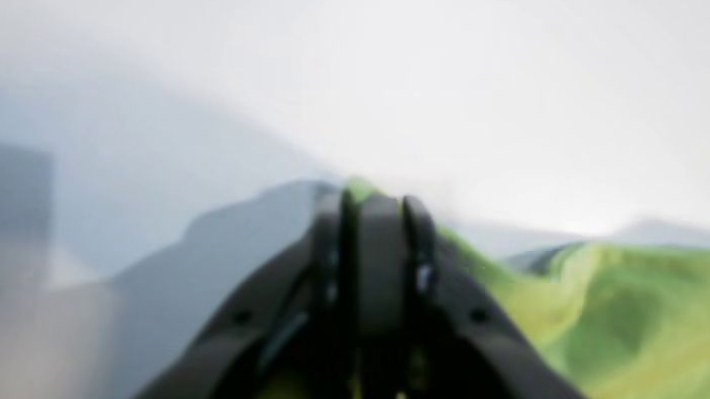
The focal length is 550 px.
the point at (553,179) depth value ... 6.1 in
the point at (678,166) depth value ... 6.3 in
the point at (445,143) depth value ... 5.8 in
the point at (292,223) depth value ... 5.7 in
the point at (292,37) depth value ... 5.4 in
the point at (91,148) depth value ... 5.3 in
